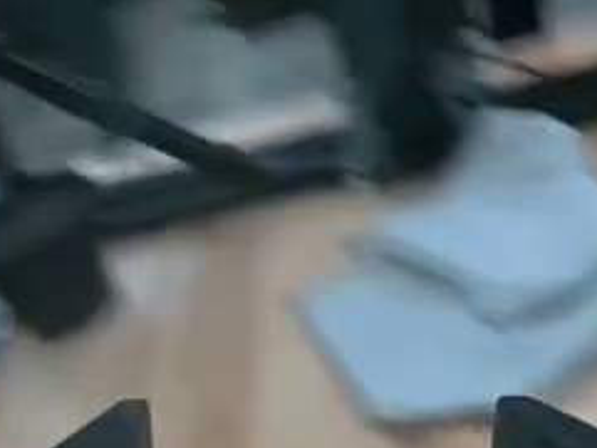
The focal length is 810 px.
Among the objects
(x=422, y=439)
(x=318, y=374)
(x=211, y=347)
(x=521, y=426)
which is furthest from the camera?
(x=211, y=347)

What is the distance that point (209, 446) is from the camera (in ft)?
1.580

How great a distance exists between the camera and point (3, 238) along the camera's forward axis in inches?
22.95

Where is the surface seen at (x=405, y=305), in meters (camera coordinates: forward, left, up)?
(0.525, -0.068, -0.054)

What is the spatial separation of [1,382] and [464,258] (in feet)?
1.172

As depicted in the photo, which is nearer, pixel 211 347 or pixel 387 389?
pixel 387 389

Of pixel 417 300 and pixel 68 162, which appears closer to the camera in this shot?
pixel 417 300

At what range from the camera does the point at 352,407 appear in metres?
0.476

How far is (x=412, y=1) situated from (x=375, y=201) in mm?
391

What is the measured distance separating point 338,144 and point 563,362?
32.6 centimetres

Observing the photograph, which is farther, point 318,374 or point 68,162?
point 68,162

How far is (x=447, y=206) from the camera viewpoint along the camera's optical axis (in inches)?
23.16

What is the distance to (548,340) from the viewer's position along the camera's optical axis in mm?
449

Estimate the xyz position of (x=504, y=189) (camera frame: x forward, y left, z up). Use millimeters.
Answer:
(587, -145, 23)

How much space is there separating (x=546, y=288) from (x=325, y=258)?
188 mm

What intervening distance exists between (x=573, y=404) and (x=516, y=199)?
0.587ft

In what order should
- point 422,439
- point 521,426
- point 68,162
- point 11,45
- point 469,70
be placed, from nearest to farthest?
point 521,426, point 422,439, point 11,45, point 68,162, point 469,70

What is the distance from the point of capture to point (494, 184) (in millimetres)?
595

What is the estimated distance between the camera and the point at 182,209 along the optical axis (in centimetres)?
71.0

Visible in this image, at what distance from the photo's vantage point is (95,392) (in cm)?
55.6

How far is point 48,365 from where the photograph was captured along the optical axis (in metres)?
0.601

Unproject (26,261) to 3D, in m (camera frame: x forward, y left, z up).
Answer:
(0.568, 0.196, -0.027)

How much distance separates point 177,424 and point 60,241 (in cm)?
16.6
